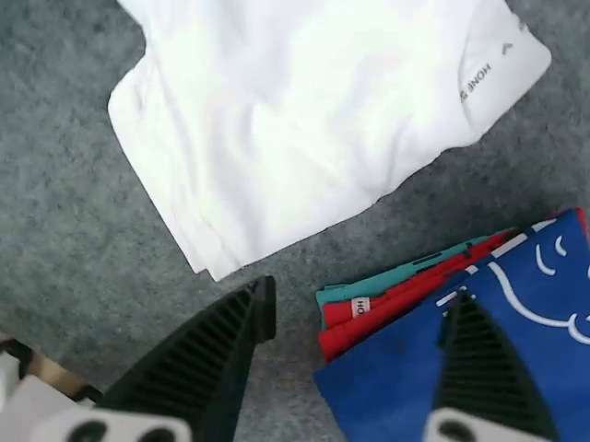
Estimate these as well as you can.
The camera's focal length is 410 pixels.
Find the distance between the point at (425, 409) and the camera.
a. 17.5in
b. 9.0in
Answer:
b
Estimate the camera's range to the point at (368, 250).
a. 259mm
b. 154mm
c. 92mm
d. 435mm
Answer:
a
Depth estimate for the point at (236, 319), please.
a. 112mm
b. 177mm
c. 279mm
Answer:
a
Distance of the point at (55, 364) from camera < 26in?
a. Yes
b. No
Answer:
a
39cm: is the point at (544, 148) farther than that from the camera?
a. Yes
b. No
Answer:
b
